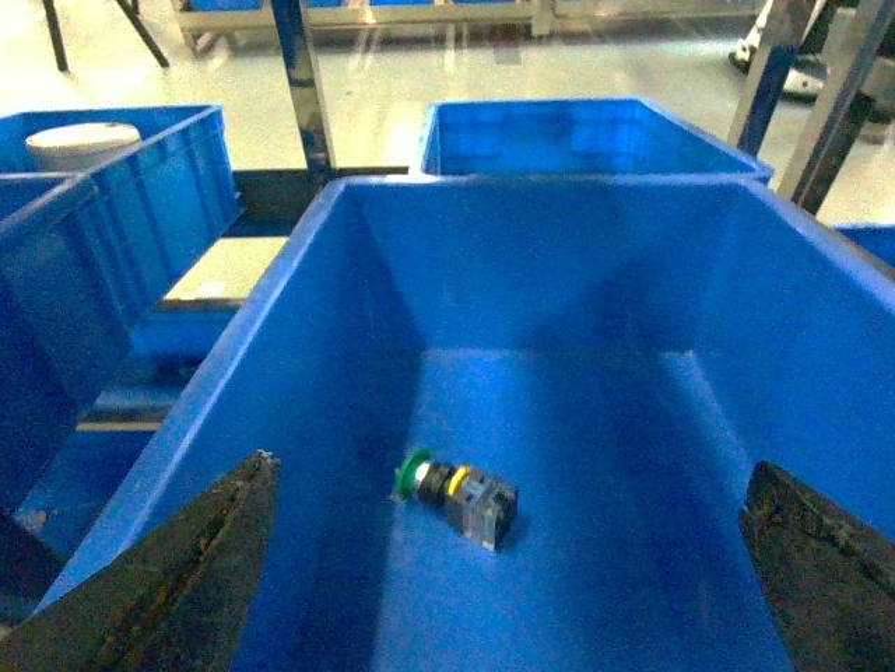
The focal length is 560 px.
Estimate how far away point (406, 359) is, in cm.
53.1
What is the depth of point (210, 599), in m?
0.076
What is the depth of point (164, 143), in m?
0.663
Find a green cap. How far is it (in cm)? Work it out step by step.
Pixel: (409, 469)
Edge pixels: (398, 493), (422, 448)
Apparent size = sqrt((422 - 398)**2 + (493 - 448)**2) = 51 px
Real size ~ 3.5 cm
Distance = focal length * real size / apparent size = 560 * 3.5 / 51 = 38.4 cm
